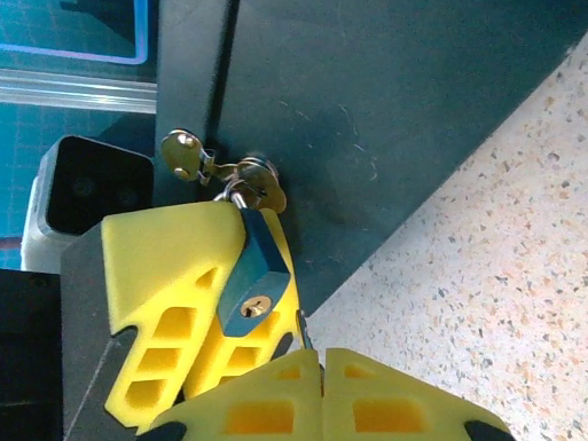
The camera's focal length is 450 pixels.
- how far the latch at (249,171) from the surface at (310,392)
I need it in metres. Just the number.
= 0.070
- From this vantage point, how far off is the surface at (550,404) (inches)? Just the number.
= 5.9
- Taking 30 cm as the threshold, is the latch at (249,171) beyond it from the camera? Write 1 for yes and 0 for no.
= 0
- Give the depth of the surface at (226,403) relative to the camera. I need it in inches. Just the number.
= 2.8
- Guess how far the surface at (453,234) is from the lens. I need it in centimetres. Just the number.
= 19.9
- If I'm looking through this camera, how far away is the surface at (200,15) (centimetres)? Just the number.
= 10.2
